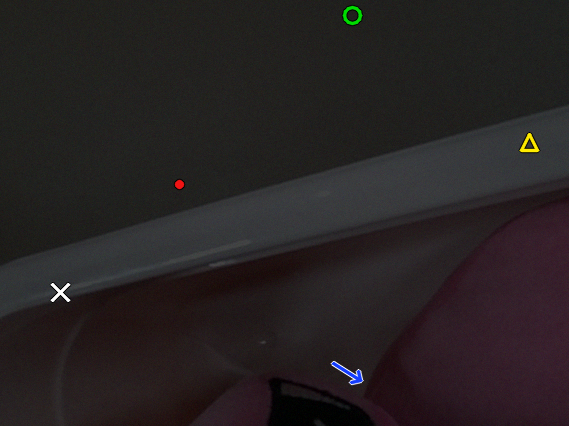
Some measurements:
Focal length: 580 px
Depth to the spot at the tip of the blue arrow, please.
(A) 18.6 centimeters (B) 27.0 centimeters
(B) 27.0 centimeters

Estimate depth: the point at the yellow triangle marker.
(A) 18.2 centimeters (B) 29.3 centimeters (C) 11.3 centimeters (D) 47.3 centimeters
(C) 11.3 centimeters

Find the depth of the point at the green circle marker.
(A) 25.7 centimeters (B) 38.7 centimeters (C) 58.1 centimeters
(A) 25.7 centimeters

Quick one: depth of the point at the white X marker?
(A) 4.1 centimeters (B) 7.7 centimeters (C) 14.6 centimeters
(C) 14.6 centimeters

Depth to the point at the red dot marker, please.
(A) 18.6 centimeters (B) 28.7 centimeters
(B) 28.7 centimeters

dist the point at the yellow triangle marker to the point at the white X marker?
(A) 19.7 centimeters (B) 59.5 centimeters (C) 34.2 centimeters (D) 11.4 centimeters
(D) 11.4 centimeters

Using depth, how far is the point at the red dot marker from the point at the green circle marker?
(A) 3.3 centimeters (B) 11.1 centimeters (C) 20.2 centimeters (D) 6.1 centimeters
(B) 11.1 centimeters

